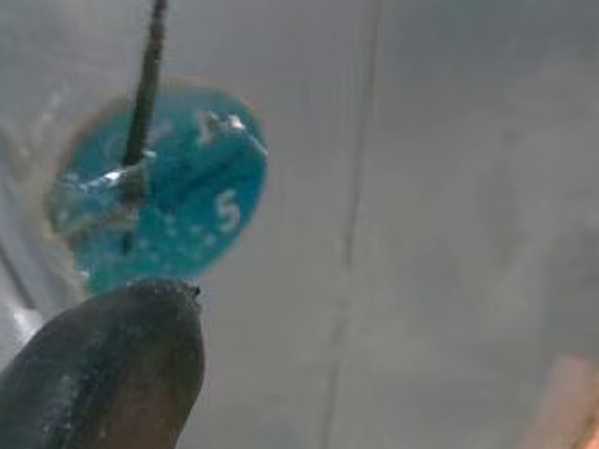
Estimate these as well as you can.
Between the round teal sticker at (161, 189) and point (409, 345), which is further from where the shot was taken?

Point (409, 345), by depth.

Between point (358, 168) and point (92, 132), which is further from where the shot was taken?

Point (358, 168), by depth.

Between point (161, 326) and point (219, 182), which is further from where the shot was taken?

Point (219, 182), by depth.

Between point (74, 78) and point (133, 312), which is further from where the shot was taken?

Point (74, 78), by depth.

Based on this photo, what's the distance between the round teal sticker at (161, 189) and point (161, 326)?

Roughly 13.8 cm.

